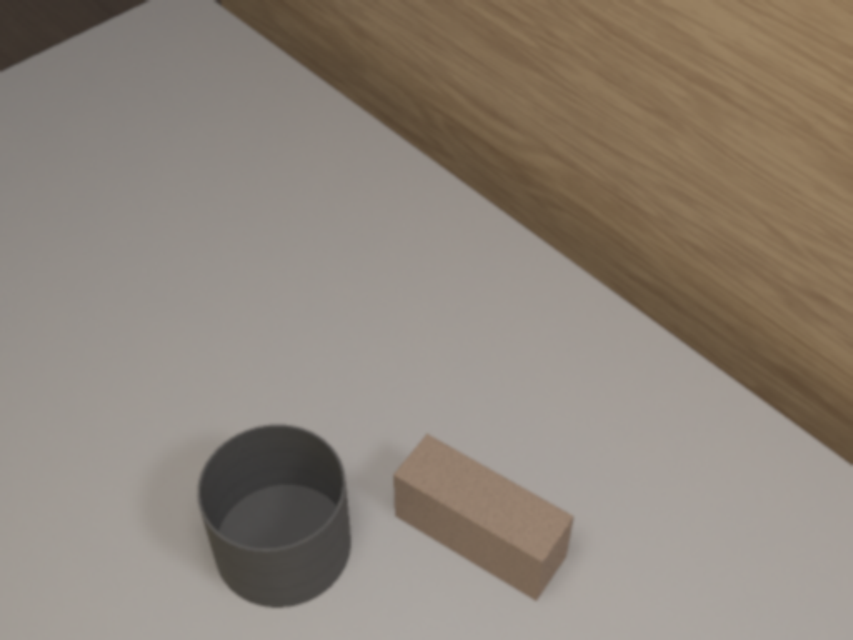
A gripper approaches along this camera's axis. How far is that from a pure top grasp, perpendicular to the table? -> 40 deg
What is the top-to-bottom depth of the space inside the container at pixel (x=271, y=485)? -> 96 mm
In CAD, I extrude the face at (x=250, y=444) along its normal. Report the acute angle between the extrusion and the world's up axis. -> 90 deg
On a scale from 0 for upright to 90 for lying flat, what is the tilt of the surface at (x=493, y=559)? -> 0 deg
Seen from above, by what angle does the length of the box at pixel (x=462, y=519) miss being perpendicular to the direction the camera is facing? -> 34 deg
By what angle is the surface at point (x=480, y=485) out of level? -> 0 deg
